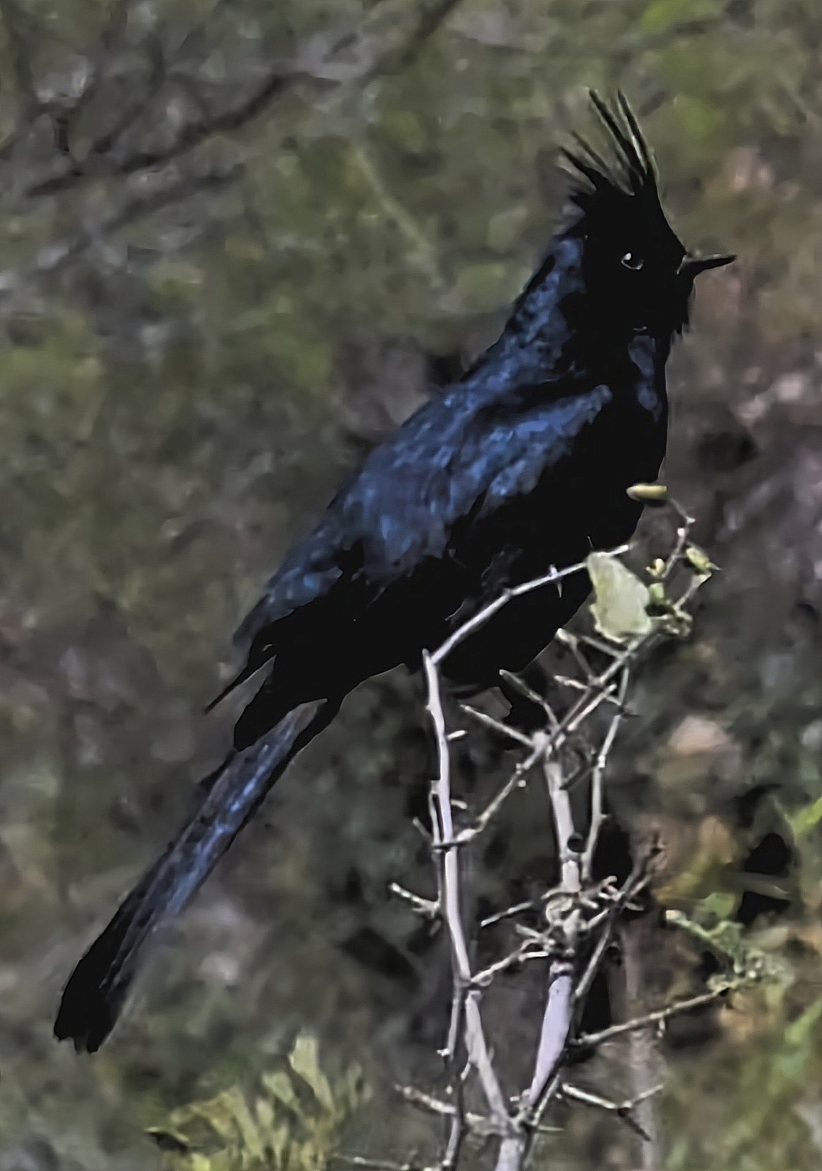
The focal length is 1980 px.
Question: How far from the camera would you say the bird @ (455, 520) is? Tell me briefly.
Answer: 0.371 metres.

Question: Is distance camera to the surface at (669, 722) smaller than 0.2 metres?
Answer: no

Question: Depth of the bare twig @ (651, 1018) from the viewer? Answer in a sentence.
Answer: I'd estimate 0.342 metres.

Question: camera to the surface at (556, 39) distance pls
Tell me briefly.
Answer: Estimated at 0.399 metres.

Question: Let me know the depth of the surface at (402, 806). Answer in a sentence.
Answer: It's about 0.372 metres away.

